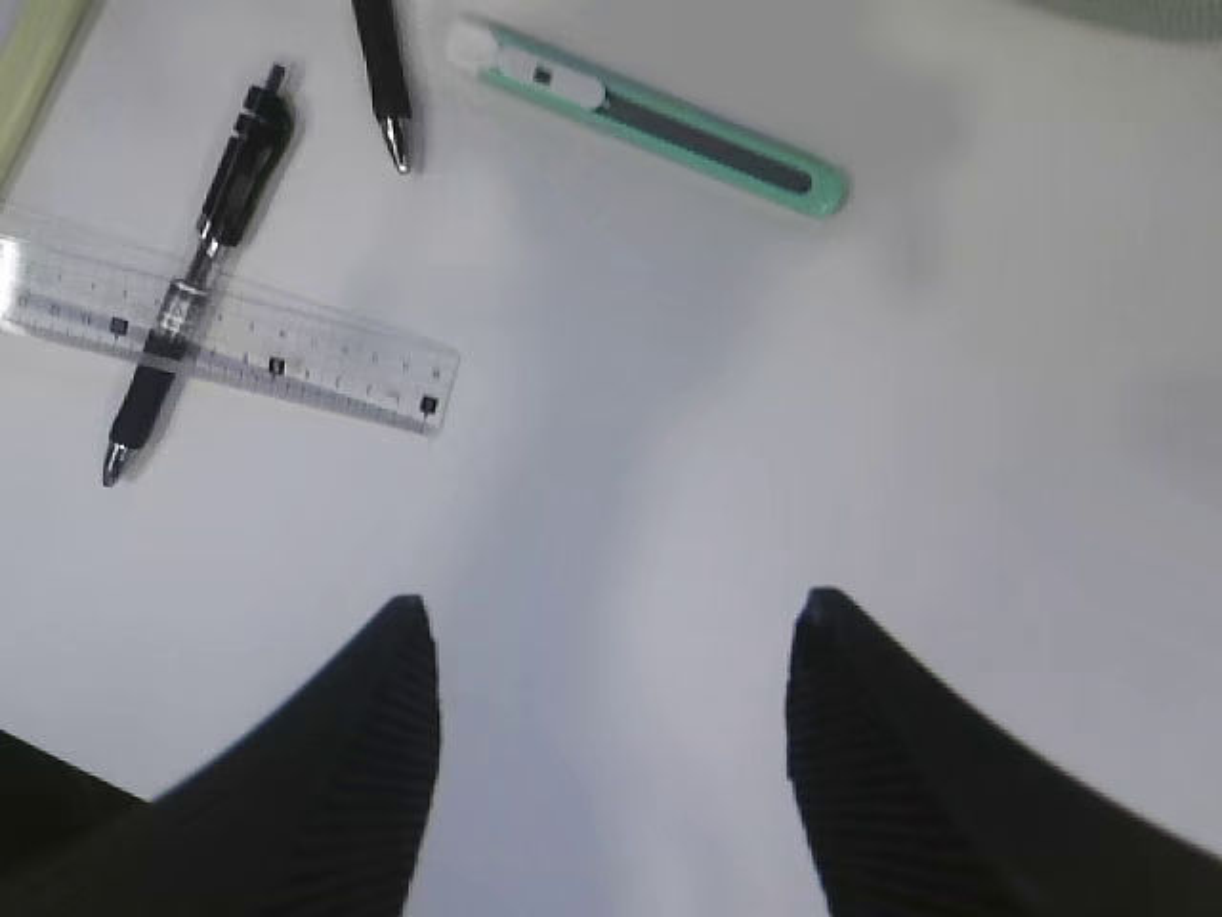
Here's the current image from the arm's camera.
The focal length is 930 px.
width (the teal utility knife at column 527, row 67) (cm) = 1.7
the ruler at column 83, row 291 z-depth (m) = 0.313
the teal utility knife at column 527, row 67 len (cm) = 13.2
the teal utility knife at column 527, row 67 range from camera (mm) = 288
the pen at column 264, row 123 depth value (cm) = 29.4
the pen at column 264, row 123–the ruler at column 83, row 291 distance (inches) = 3.4
